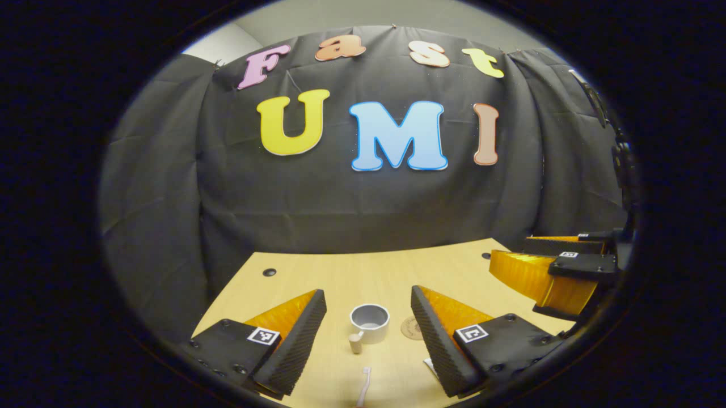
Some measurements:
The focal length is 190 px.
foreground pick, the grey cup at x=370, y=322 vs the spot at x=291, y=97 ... grey cup at x=370, y=322
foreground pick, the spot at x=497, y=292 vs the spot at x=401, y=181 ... spot at x=497, y=292
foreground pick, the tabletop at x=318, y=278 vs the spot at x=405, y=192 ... tabletop at x=318, y=278
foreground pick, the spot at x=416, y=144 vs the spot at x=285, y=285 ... spot at x=285, y=285
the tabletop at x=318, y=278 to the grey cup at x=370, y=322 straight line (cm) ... 27.4
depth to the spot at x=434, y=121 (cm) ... 60.4
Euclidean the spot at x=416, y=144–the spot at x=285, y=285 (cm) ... 76.0
